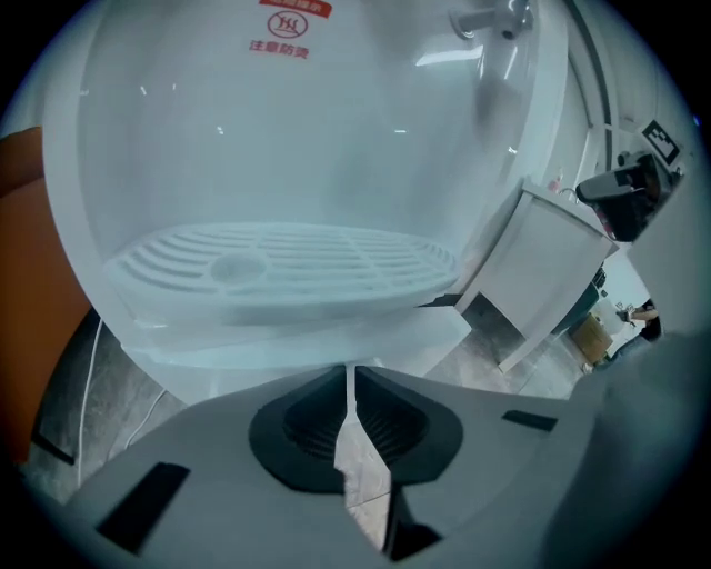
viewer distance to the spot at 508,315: 67.6 cm.
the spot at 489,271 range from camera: 76.6 cm.
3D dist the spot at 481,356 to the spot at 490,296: 32.7 cm.
